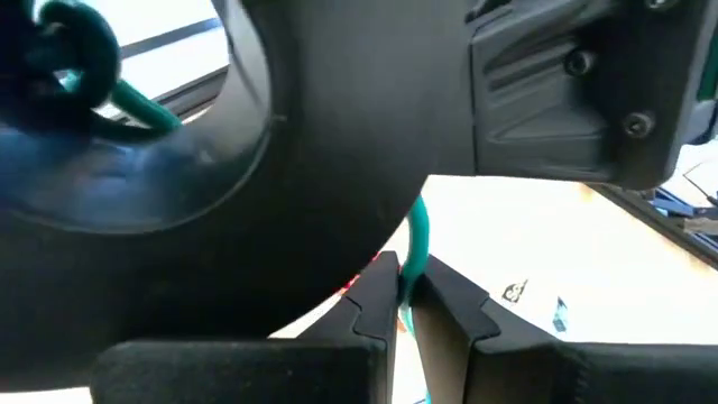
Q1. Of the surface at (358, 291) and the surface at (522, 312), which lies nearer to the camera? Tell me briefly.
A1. The surface at (358, 291), by the look of it.

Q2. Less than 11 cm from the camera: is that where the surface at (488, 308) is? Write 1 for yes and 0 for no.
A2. 1

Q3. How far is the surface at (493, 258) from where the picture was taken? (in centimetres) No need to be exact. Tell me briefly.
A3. Somewhere near 35 cm.

